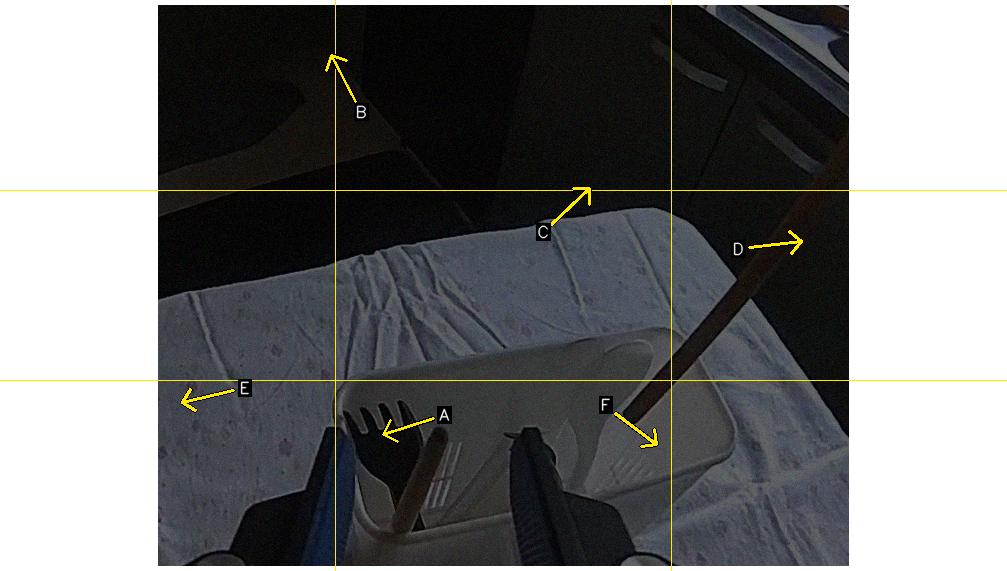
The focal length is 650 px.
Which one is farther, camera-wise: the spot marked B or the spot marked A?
spot marked B
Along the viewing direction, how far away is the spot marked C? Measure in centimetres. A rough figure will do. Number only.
107
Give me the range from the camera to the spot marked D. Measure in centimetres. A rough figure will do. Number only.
74
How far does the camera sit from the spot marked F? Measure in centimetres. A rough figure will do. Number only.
24
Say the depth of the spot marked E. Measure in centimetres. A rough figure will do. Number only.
37
